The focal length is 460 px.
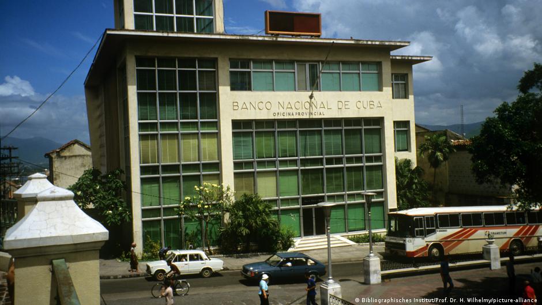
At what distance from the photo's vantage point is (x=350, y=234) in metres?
33.7

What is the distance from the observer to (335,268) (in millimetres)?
26266

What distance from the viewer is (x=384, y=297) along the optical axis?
745 inches

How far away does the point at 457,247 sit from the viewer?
2684 cm

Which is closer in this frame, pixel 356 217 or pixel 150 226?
pixel 150 226

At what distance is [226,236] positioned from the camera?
29359 mm

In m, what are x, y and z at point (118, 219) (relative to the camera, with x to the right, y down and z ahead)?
(-9.14, 4.04, 27.28)

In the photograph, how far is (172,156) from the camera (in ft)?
96.2

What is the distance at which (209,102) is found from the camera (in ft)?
99.1

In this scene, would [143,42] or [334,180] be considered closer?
[143,42]

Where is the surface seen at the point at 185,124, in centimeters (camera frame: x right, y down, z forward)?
(-556, -183, 2955)

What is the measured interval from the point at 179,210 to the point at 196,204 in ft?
3.81

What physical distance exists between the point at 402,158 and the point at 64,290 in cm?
3738

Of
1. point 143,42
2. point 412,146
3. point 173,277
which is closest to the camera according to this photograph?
point 173,277

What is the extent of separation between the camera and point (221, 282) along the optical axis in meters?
22.8

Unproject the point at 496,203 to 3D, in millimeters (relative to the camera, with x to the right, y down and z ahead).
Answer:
(18919, 4253, 38156)

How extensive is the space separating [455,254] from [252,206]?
1259 cm

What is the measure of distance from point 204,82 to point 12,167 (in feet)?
135

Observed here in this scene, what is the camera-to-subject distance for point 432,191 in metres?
42.8

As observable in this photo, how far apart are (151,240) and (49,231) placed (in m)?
25.3

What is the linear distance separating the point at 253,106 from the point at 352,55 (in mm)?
8631

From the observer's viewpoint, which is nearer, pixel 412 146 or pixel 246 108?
pixel 246 108

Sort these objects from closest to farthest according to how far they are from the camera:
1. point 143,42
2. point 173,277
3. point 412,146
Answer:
point 173,277, point 143,42, point 412,146
